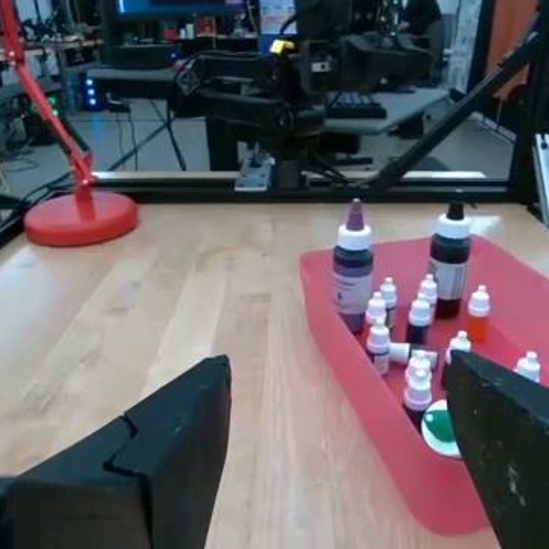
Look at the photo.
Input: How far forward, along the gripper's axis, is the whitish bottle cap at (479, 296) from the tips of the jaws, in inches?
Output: 11.8 in.
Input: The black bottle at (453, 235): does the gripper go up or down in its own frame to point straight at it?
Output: Down.
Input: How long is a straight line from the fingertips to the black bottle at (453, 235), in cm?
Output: 36.3 cm.
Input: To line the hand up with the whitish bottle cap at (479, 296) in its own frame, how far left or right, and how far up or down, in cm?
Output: Right: 15.3 cm, down: 10.4 cm.
